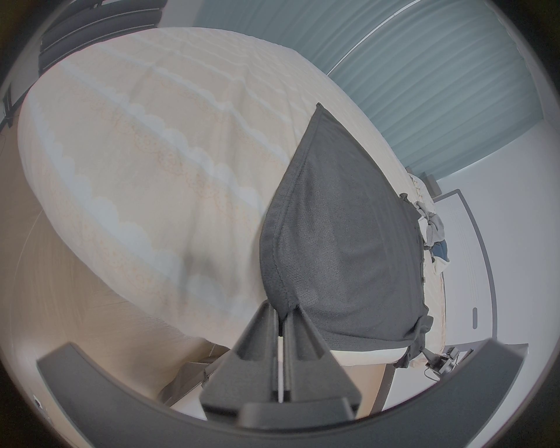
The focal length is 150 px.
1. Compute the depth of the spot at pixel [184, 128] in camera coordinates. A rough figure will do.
~10 cm
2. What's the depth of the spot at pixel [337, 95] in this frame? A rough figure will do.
~55 cm
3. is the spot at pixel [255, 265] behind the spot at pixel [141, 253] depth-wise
Yes
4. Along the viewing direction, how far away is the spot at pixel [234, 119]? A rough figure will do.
~14 cm
